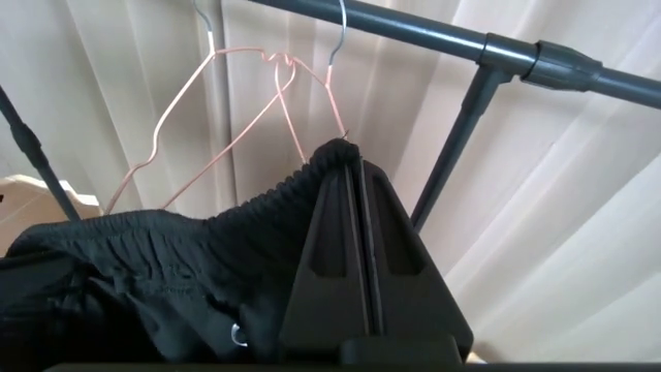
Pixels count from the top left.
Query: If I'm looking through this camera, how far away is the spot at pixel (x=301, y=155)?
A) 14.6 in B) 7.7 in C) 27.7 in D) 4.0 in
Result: C
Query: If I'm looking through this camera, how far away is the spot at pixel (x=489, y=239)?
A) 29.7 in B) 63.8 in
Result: A
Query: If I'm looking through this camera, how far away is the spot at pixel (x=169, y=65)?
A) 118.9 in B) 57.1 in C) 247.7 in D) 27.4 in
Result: D
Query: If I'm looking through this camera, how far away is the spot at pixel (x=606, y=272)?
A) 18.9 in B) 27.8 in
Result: B
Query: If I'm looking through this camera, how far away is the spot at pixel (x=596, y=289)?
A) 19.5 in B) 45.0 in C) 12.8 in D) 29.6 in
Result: D
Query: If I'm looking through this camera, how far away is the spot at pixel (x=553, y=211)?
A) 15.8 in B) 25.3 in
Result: B
